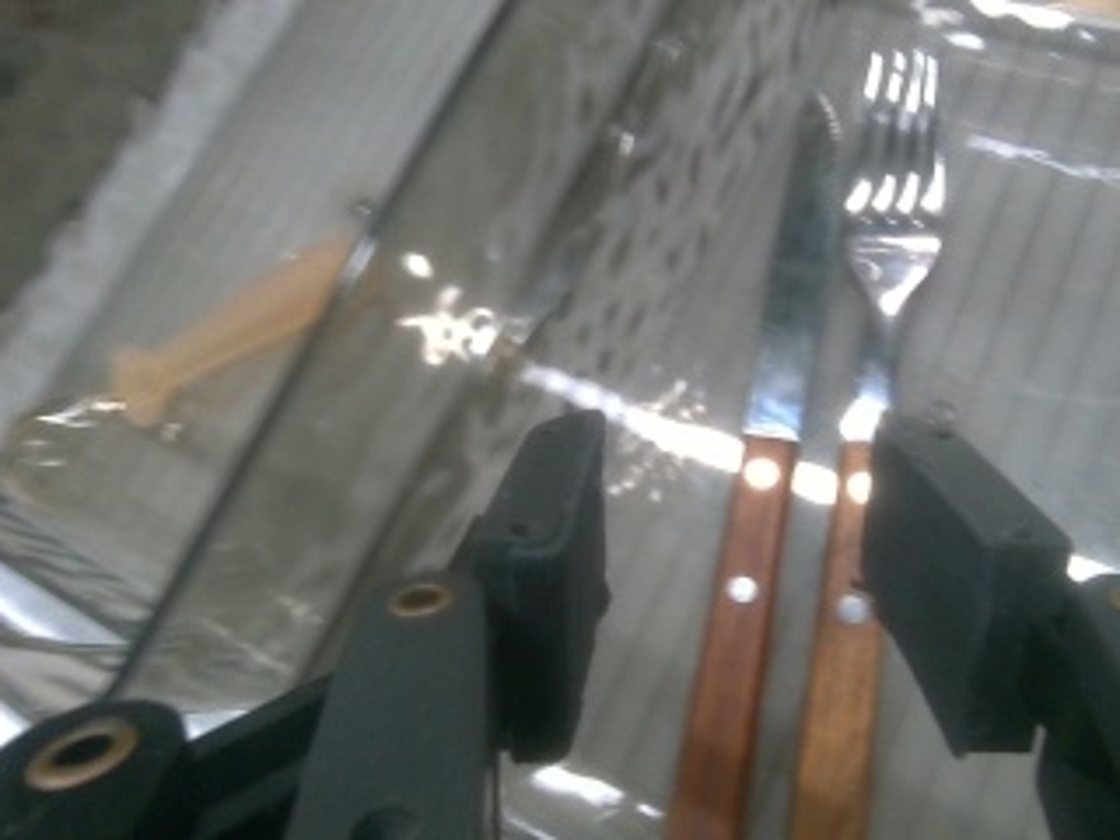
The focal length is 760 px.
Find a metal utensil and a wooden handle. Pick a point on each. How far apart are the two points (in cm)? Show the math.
Metal utensil: at (897, 173), depth ≈ 20.9 cm
Wooden handle: at (726, 708), depth ≈ 16.4 cm
Difference across the image ≈ 14.0 cm
Depth difference = 20.9 - 16.4 = 4.5 cm
Distance = √(difference across the image² + depth difference²) = √(14.0² + 4.5²) = 14.7 cm
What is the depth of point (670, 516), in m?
0.19
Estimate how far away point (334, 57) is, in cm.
26.2
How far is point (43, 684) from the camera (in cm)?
13.1
